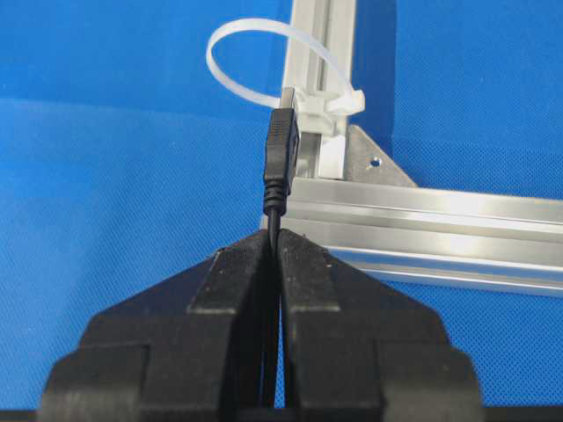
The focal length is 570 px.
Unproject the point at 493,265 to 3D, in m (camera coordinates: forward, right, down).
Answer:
(0.208, 0.079, 0.017)

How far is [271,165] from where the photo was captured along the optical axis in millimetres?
162

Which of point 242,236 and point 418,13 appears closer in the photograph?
point 242,236

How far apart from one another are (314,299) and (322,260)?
1.10 inches

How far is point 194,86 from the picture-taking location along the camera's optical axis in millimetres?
280

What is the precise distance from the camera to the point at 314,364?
71 millimetres

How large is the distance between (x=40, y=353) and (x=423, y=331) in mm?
188

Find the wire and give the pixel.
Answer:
(282, 149)

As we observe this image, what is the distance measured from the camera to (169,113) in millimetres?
273

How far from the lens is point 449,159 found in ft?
0.851

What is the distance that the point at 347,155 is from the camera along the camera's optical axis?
0.753ft

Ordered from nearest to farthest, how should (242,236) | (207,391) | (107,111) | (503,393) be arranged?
(207,391) → (503,393) → (242,236) → (107,111)

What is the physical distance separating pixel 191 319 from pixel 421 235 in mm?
150

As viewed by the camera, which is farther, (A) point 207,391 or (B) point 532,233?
(B) point 532,233

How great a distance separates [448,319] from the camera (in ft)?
0.733

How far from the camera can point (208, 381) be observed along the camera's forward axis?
6.7 centimetres

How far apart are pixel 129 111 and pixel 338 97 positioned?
0.104 m

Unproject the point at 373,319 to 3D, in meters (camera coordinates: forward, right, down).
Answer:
(0.080, 0.013, 0.014)
